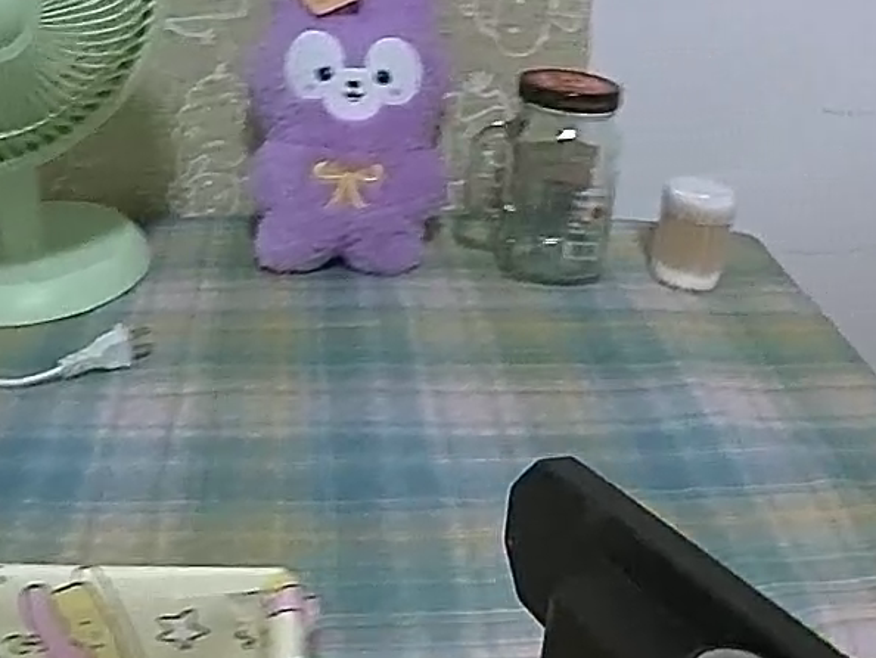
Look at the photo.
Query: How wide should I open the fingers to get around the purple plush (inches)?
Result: 5.0 in
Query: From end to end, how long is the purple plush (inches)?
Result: 7.1 in
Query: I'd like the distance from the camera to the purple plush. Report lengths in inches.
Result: 23.0 in
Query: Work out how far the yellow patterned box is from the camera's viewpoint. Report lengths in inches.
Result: 10.3 in
